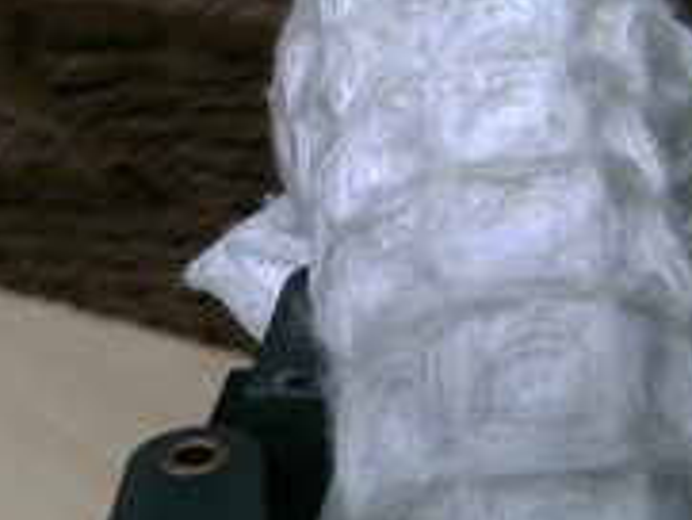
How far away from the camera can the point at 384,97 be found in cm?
7.4

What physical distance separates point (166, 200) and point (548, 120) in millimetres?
158

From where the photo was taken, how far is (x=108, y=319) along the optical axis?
269 mm

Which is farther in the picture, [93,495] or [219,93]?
[93,495]

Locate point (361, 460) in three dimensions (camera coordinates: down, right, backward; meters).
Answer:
(0.016, 0.001, -0.067)

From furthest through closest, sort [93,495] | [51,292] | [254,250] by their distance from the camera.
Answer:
[51,292] > [93,495] > [254,250]

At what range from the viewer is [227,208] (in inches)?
8.04

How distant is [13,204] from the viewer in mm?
240

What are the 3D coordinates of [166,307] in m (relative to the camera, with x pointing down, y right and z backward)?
(0.014, -0.052, -0.249)

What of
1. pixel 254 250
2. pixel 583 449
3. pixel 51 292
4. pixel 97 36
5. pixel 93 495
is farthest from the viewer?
pixel 51 292

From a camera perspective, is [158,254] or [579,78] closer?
[579,78]

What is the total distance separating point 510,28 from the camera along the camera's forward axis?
0.07m

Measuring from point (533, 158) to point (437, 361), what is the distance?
1.8 cm

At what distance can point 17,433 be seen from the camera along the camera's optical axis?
0.24 m

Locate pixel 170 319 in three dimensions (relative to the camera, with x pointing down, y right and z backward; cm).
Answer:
(1.8, -5.2, -25.3)

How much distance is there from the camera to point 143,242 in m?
0.23

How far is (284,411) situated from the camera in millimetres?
77

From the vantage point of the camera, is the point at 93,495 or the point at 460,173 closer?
the point at 460,173

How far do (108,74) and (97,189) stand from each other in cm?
4.5

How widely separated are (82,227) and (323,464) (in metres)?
0.18

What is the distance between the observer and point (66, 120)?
0.640 ft

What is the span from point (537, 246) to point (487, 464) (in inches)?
0.67

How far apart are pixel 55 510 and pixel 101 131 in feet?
0.34
